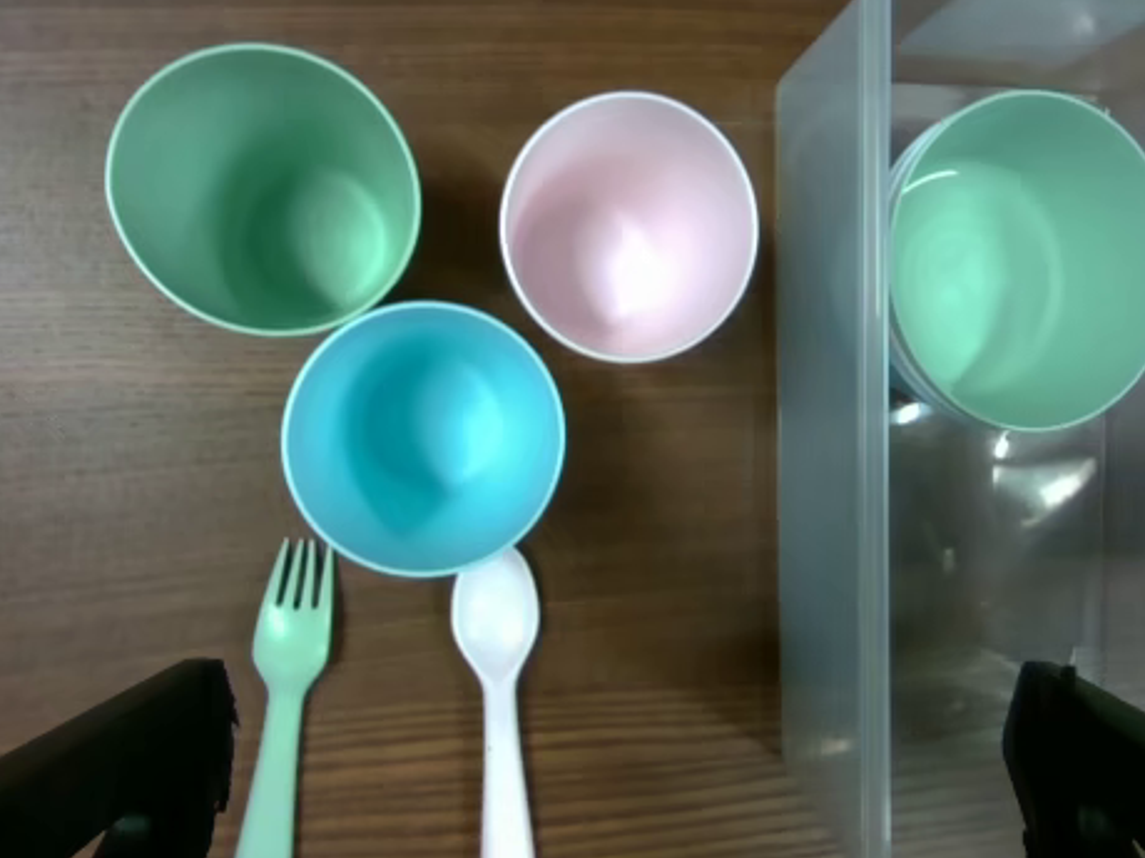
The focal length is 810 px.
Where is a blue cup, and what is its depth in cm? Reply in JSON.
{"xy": [426, 424], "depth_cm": 30.0}
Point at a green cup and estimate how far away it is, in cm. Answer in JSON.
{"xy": [1029, 217], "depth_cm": 32.9}
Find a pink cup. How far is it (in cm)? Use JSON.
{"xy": [630, 222], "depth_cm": 31.1}
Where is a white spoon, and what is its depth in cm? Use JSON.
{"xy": [491, 598], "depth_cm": 30.7}
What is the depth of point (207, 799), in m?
0.090
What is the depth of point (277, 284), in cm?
28.4
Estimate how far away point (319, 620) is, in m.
0.292
